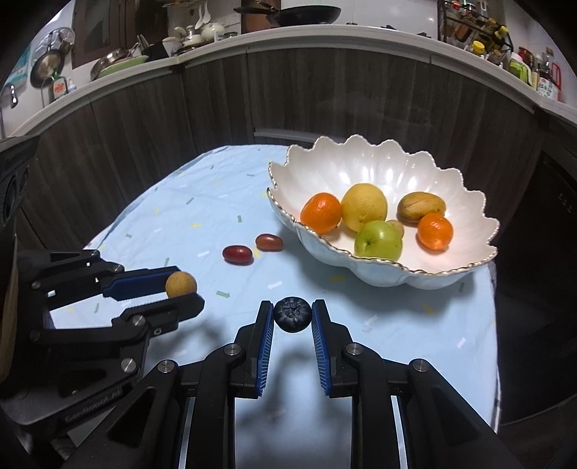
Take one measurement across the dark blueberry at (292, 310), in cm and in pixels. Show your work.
Actual span: about 2.0 cm
Opposite edges: (292, 296), (292, 333)
Span in pixels = 333 - 296 = 37 px
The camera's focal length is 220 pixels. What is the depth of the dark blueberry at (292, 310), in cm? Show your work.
Depth = focal length * actual span / span in pixels = 220 * 2.0 / 37 = 11.9 cm
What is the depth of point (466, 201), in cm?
23.1
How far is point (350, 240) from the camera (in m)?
0.246
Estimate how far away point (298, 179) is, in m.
0.289
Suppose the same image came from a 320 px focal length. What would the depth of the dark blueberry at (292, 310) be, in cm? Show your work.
Depth = focal length * actual span / span in pixels = 320 * 2.0 / 37 = 17.3 cm
